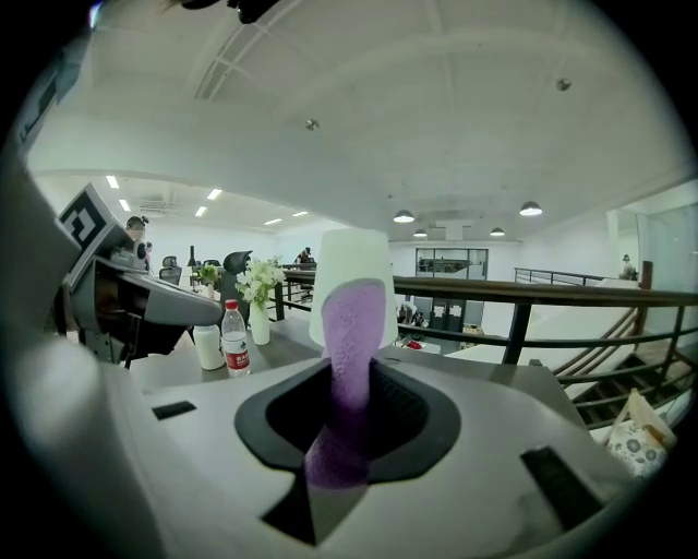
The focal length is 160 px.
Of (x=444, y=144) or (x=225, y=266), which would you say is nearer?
(x=225, y=266)

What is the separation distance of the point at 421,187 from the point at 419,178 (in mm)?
393

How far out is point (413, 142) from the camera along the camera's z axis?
2546 millimetres

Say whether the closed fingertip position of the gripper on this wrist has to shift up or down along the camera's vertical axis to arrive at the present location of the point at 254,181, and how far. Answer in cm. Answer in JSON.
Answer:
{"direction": "up", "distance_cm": 161.3}

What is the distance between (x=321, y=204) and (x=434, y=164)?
2.748 m

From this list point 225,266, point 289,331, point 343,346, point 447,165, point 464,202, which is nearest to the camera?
point 343,346

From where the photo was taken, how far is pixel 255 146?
200.2cm

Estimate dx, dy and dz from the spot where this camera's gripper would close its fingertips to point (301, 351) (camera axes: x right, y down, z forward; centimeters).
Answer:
(-17.3, 22.8, 46.0)

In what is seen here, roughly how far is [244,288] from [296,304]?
595 millimetres

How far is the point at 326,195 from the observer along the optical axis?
3.476 meters

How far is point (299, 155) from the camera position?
256.1 centimetres

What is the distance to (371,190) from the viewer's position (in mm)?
4222

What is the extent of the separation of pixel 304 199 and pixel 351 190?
52.97 inches

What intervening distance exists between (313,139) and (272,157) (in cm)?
89.4

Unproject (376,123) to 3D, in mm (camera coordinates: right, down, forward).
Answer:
(461, -2606, 2210)

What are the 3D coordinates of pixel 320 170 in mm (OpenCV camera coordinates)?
(-614, -2152, 3018)

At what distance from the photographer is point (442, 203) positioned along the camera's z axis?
4436 millimetres

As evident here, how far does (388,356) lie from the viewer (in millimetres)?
541

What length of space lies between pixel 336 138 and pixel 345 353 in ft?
11.734

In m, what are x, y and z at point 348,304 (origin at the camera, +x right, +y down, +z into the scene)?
(-0.001, 0.018, 0.105)

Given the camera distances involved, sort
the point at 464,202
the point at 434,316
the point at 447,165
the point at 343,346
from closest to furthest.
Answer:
the point at 343,346 < the point at 447,165 < the point at 464,202 < the point at 434,316

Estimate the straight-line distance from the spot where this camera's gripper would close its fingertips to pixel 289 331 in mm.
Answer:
713

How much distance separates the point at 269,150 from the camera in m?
2.180

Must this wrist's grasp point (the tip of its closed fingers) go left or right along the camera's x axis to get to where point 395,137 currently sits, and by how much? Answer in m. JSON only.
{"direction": "right", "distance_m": 0.852}

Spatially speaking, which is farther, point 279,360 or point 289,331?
point 289,331

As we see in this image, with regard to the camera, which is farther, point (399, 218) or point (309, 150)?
point (399, 218)

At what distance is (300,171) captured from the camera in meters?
2.757
